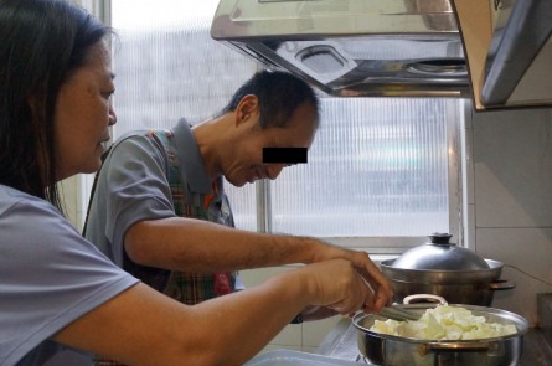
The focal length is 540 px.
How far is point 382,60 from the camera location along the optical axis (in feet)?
3.52

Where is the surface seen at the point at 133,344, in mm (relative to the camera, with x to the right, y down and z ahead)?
(-138, 156, 521)

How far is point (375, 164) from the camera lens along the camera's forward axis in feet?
5.73

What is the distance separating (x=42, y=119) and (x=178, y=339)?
301 mm

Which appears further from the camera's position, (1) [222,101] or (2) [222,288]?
(1) [222,101]

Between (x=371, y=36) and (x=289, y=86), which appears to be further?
(x=289, y=86)

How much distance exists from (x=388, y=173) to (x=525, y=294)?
1.76ft

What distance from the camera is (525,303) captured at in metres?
1.48

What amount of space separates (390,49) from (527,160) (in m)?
0.76

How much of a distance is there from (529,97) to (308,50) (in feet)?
1.37

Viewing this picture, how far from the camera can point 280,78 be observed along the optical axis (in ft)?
3.69

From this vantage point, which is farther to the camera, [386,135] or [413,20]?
[386,135]

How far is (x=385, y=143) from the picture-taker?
173cm

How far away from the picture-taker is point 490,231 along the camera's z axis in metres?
1.52

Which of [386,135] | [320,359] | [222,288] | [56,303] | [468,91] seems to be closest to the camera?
[56,303]

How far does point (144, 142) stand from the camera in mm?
1005

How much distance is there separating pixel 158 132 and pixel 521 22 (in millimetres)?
853

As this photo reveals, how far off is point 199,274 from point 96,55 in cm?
49

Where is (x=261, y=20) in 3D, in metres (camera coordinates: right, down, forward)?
(-0.03, -0.28, 0.94)

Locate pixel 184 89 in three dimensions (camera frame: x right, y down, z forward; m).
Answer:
(-0.33, -0.33, 1.92)

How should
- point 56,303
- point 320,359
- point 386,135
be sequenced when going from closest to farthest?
point 56,303 → point 320,359 → point 386,135

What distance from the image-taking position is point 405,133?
1715 millimetres

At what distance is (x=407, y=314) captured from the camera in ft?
3.13
